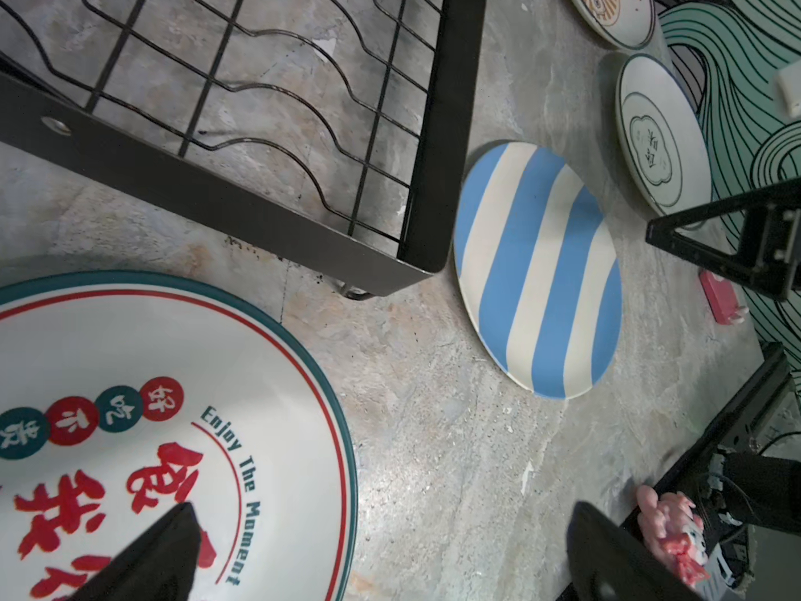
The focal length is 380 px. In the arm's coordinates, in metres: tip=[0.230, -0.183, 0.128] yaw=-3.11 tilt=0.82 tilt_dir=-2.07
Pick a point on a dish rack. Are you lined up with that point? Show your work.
Dish rack: at (92, 126)
Where the gripper would land if lowered straight down: (269, 454)
Error right in the image: about -0.077 m
Error up in the image: about 0.106 m
Image right, in the arm's axes = (cos(yaw), sin(yaw)) = (cos(-3.11), sin(-3.11)) = (-1.000, -0.032)
Image up, in the arm's axes = (-sin(yaw), cos(yaw)) = (0.032, -1.000)
Move = error right * image right + error up * image up = -0.077 * (-1.000, -0.032) + 0.106 * (0.032, -1.000) = (0.080, -0.104) m
New position = tip + move = (0.230, -0.183) + (0.080, -0.104) = (0.310, -0.287) m
Distance to move = sqrt(0.080^2 + (-0.104)^2) = 0.131 m
Lined up (within 0.02 m)? 0.131 >= 0.02, so no
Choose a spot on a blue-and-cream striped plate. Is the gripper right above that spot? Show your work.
Blue-and-cream striped plate: at (536, 264)
Where the gripper would land if lowered straight down: (269, 454)
Error right in the image: about 0.218 m
Error up in the image: about 0.124 m
Image right, in the arm's axes = (cos(yaw), sin(yaw)) = (cos(-3.11), sin(-3.11)) = (-1.000, -0.032)
Image up, in the arm's axes = (-sin(yaw), cos(yaw)) = (0.032, -1.000)
Move = error right * image right + error up * image up = 0.218 * (-1.000, -0.032) + 0.124 * (0.032, -1.000) = (-0.214, -0.131) m
New position = tip + move = (0.230, -0.183) + (-0.214, -0.131) = (0.016, -0.314) m
Distance to move = sqrt((-0.214)^2 + (-0.131)^2) = 0.251 m
Lined up (within 0.02 m)? 0.251 >= 0.02, so no
